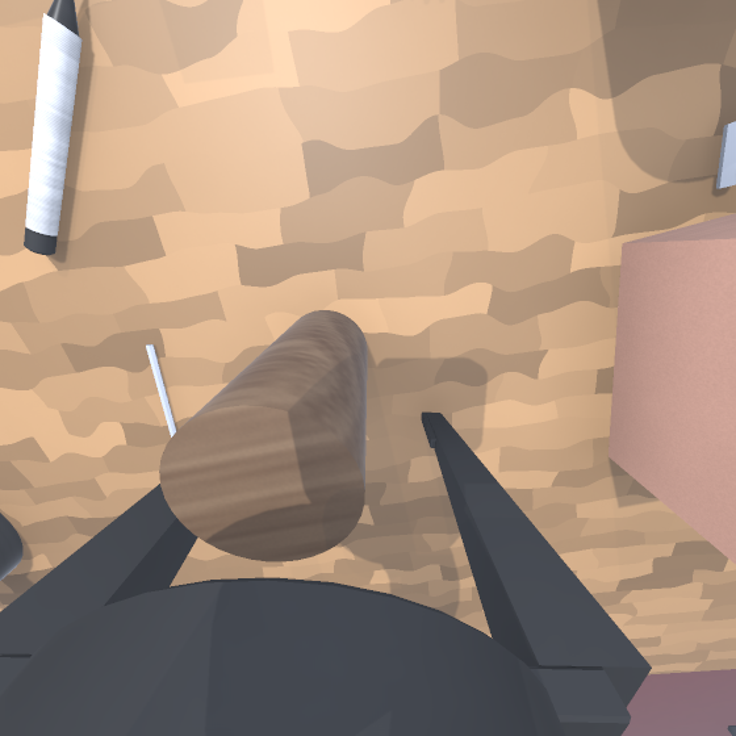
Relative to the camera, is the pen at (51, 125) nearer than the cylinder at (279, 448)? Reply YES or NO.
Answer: NO
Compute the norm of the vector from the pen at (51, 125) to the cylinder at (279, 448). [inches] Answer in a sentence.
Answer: The direct distance between the pen at (51, 125) and the cylinder at (279, 448) works out to 5.5 inches.
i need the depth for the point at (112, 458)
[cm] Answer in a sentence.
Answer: The point at (112, 458) appears at a camera distance of 15.5 centimeters.
